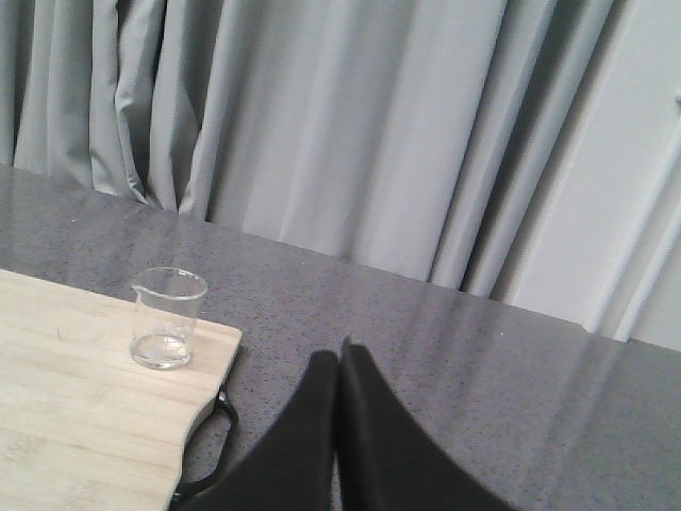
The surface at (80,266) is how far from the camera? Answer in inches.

21.1

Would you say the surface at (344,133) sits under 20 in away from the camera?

no

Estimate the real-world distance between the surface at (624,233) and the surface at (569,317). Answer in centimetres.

14.5

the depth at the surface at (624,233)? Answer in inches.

29.2

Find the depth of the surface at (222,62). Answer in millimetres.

699

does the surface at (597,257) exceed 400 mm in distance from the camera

yes

